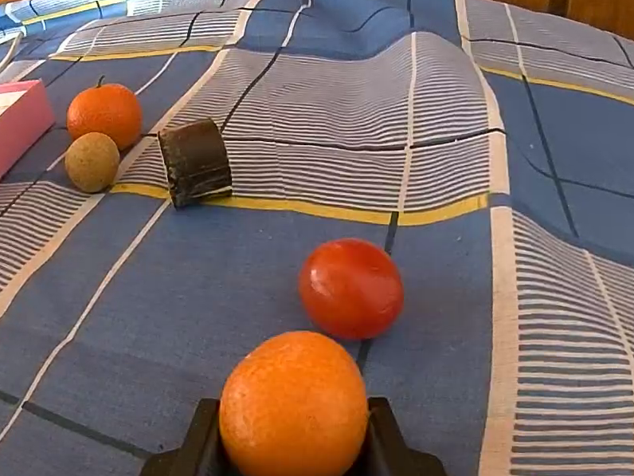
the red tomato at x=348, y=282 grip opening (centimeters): 2.9
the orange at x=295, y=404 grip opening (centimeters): 3.4
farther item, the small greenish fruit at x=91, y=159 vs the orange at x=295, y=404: small greenish fruit
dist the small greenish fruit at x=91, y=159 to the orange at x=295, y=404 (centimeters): 15.5
